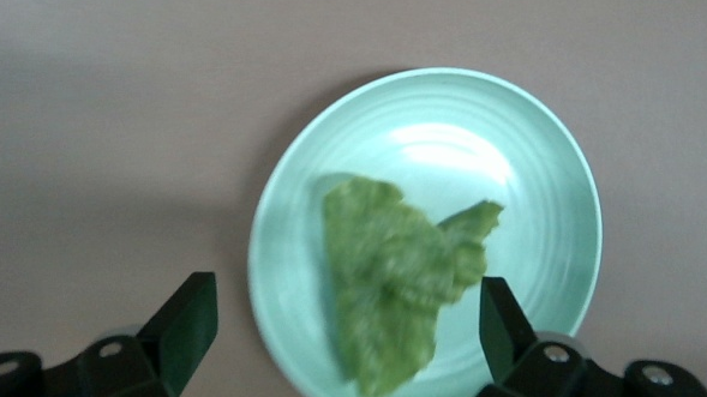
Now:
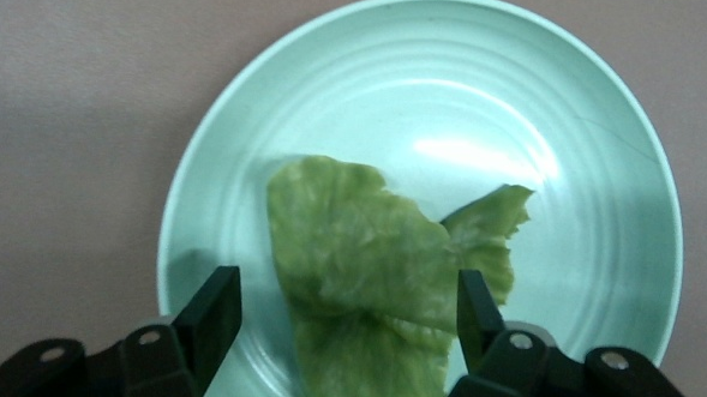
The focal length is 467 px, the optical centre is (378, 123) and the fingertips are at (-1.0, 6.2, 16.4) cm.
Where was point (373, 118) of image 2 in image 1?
[396, 148]
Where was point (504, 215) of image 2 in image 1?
[483, 222]
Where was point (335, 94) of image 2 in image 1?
[371, 130]
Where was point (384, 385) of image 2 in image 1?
[396, 335]
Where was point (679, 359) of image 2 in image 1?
[601, 300]
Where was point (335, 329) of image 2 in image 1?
[364, 294]
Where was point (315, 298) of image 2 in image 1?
[351, 273]
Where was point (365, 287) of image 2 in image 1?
[386, 267]
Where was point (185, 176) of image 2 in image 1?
[272, 186]
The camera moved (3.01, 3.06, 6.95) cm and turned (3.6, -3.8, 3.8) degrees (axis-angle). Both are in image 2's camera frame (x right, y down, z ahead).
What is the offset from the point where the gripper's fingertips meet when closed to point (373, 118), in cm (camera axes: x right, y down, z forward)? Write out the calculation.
Same point in image 1: (396, 148)
Lens distortion: small
With the camera's turn undone = (396, 148) rotated by (-3.6, 3.8, -3.8) degrees = (430, 175)
Shift in x = 430 - 373 = 57 px
Pixels from centre = 430 - 378 = 52 px
Depth = (focal length · move right - pixels from centre · move ahead) / shift = (467 · 3.01 - 52 · 6.95) / 57 = (1405.67 - 361.4) / 57 = 1044.27 / 57 = 18.3 cm
Right of the camera = (x - centre x) · depth / focal length = (373 - 378) · 18.3 / 467 = -0.2 cm
Down from the camera = (y - centre y) · depth / focal length = (118 - 123) · 18.3 / 467 = -0.2 cm
From the fingertips = (right, down, depth) - fingertips = (-0.2, -0.2, 18.3) - (-1.0, 6.2, 16.4) = (0.8, -6.4, 1.9) cm
Is that point where the fingertips would close? no
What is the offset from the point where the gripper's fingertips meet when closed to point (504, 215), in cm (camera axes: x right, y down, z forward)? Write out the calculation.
Same point in image 1: (483, 222)
Lens distortion: small
With the camera's turn undone = (483, 222) rotated by (-3.6, 3.8, -3.8) degrees = (526, 247)
Shift in y = 247 - 215 = 32 px
Pixels from centre = 247 - 123 = 124 px
Depth = (focal length · move down - pixels from centre · move ahead) / shift = (467 · 3.06 - 124 · 6.95) / 32 = (1429.02 - 861.8) / 32 = 567.22 / 32 = 17.7 cm
Right of the camera = (x - centre x) · depth / focal length = (504 - 378) · 17.7 / 467 = 4.8 cm
Down from the camera = (y - centre y) · depth / focal length = (215 - 123) · 17.7 / 467 = 3.5 cm
From the fingertips = (right, down, depth) - fingertips = (4.8, 3.5, 17.7) - (-1.0, 6.2, 16.4) = (5.8, -2.7, 1.3) cm
Is that point where the fingertips would close? no
